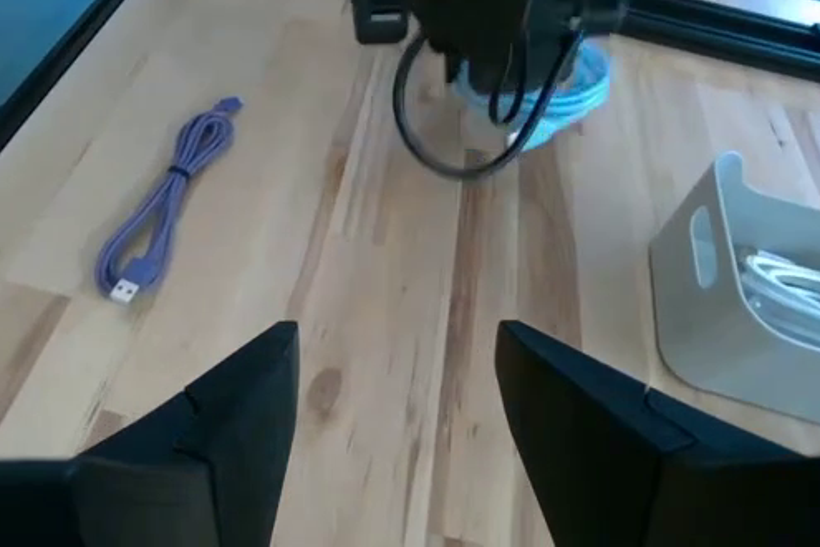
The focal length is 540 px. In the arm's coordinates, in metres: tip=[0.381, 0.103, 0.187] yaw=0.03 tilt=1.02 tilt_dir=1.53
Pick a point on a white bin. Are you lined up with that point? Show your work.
White bin: at (733, 357)
Where the gripper would land if it went straight down: (333, 525)
Gap right in the picture ≈ 0.217 m
Gap up in the picture ≈ 0.080 m
Picture right, in the arm's axes = (cos(yaw), sin(yaw)) = (cos(0.03), sin(0.03)) = (1.000, 0.030)
Picture up, in the arm's axes = (-sin(yaw), cos(yaw)) = (-0.030, 1.000)
Move = gap right · picture right + gap up · picture up = 0.217 · (1.000, 0.030) + 0.080 · (-0.030, 1.000) = (0.215, 0.087) m
Goal = tip + move = (0.381, 0.103) + (0.215, 0.087) = (0.596, 0.190) m
Distance to move = √(0.215² + 0.087²) = 0.232 m
Lined up (within 0.02 m)? 0.232 ≥ 0.02, so no
